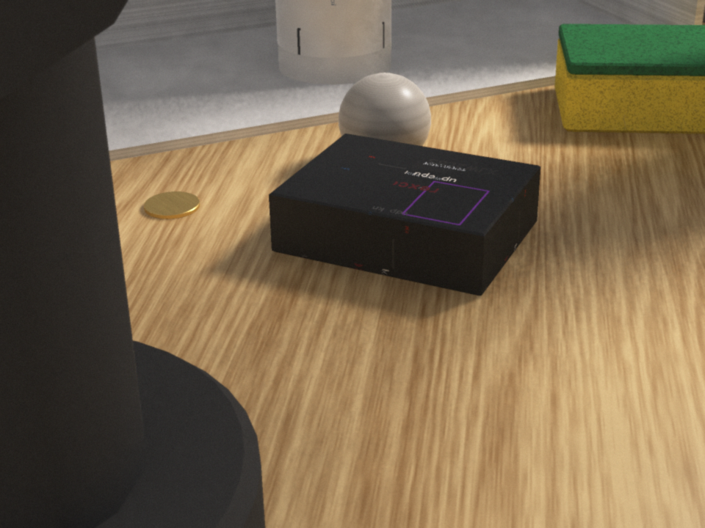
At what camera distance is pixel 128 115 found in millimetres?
583

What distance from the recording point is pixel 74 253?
0.778ft

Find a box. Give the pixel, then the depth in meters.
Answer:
[407, 212], 0.432 meters

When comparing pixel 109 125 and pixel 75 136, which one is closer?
pixel 75 136

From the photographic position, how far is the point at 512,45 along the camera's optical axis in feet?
2.21

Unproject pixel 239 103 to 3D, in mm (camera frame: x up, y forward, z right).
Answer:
(84, 596, -59)

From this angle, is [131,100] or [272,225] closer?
[272,225]

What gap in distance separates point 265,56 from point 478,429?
0.36m

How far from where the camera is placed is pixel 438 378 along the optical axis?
0.38m

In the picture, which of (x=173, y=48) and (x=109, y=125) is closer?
(x=109, y=125)

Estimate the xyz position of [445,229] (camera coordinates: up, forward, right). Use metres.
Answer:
(0.013, 0.421, 0.034)

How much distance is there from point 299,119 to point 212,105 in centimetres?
5.1

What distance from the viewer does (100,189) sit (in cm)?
24.5

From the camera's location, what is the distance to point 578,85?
0.56 metres

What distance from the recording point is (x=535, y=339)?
0.40 m

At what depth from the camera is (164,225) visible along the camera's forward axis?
1.588 ft

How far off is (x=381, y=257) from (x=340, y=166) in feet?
0.17

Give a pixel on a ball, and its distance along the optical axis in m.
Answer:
[385,110], 0.507 m

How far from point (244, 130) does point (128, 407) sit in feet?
1.02
